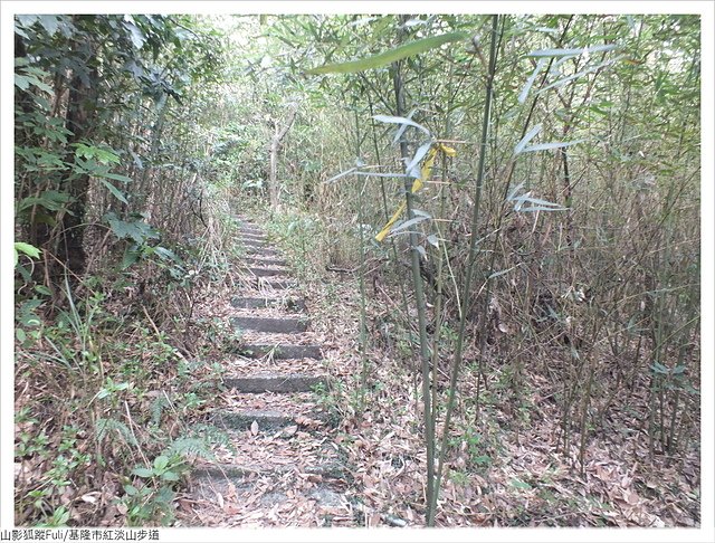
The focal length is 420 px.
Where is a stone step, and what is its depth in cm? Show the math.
Position in the image: (270, 469)
Edges: (191, 472), (346, 469)
Size in pixels = sqrt((346 - 191)^2 + (472 - 469)^2) = 155 px
Real size ≈ 87.7 cm
Distance = focal length * real size / size in pixels = 420 * 87.7 / 155 = 237.6 cm
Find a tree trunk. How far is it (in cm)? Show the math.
Position in the image: (70, 180)
Edges: (70, 276), (93, 55)
Size in pixels = sqrt((93 - 70)^2 + (276 - 55)^2) = 222 px
Real size ≈ 145.4 cm
Distance = focal length * real size / size in pixels = 420 * 145.4 / 222 = 275.1 cm
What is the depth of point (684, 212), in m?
2.499
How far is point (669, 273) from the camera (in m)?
2.599
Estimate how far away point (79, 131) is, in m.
2.687
